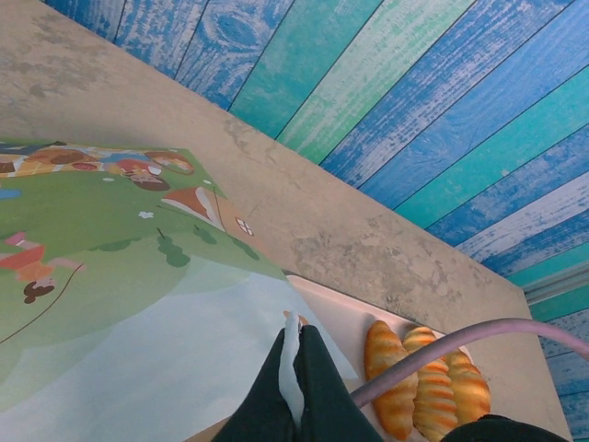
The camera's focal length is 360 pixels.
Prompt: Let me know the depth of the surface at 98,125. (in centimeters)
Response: 43.0

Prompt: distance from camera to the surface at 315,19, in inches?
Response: 19.2

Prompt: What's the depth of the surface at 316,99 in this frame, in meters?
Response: 0.576

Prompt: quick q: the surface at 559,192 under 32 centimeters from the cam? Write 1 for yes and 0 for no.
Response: 0

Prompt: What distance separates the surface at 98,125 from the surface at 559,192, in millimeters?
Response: 774

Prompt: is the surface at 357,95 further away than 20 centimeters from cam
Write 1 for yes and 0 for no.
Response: 1

